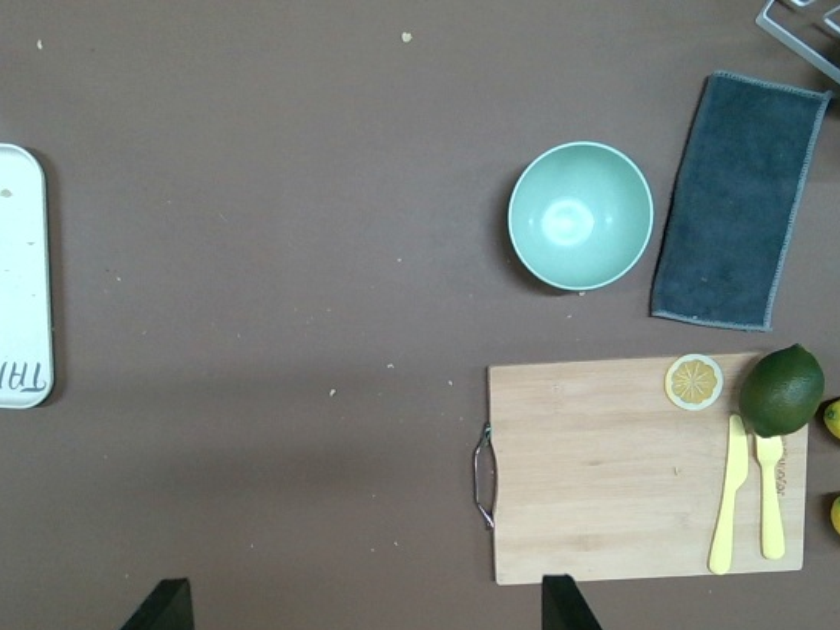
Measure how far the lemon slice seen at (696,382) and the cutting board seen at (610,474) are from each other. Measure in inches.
5.0 in
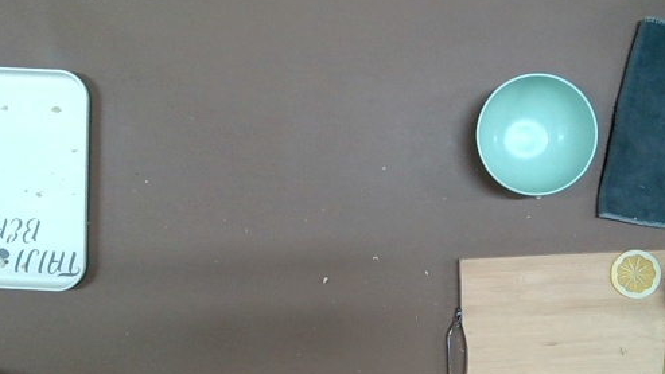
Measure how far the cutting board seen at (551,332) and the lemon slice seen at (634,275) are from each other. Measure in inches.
4.7 in
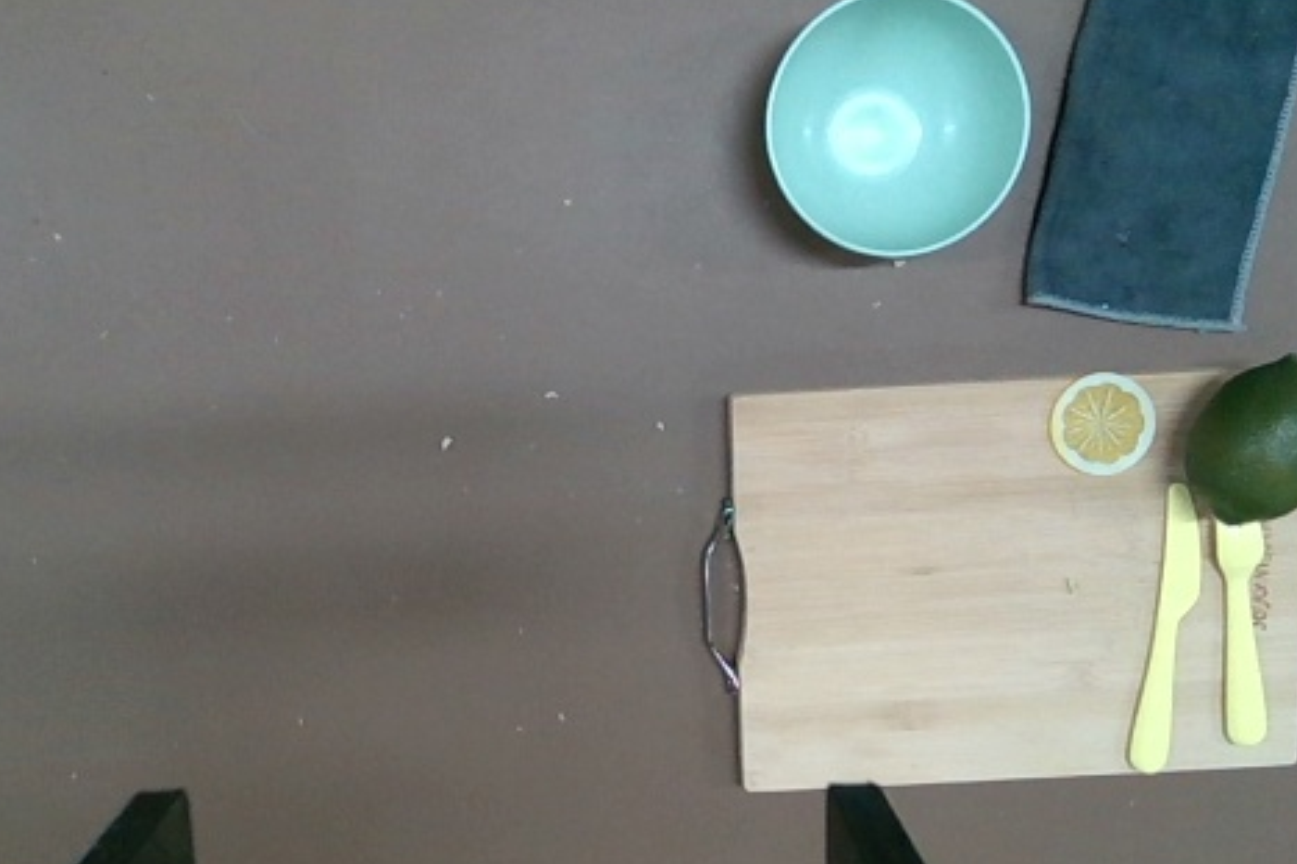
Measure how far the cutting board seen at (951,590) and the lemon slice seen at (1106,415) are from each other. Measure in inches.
5.1 in
